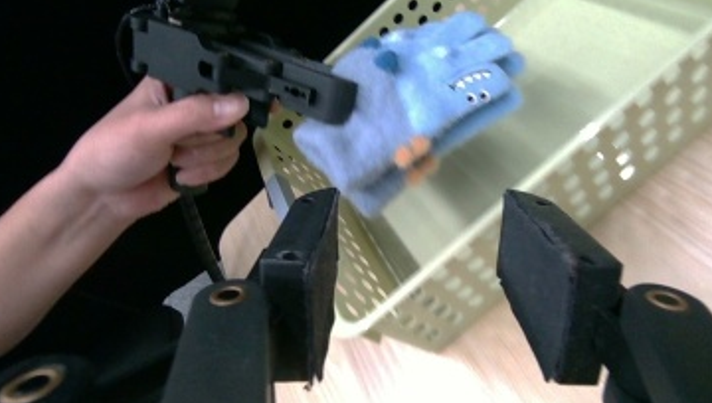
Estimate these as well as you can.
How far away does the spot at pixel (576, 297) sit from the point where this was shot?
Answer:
6.9cm
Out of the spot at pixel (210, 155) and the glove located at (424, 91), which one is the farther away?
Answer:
the spot at pixel (210, 155)
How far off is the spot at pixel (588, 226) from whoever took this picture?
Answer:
23.5cm
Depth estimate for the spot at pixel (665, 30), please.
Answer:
26.3cm
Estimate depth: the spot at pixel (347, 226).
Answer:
30.6cm
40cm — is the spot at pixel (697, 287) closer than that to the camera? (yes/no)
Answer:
yes
